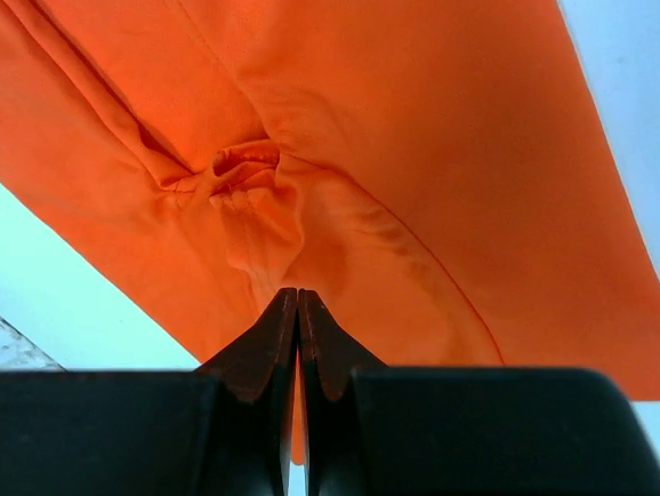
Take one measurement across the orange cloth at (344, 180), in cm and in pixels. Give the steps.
True size ~ 27.8 cm
Opposite edges: (0, 180), (618, 180)
Apparent size = 618 - 0 = 618 px
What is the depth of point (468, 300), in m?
0.22
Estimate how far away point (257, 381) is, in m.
0.07
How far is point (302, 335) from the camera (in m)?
0.10
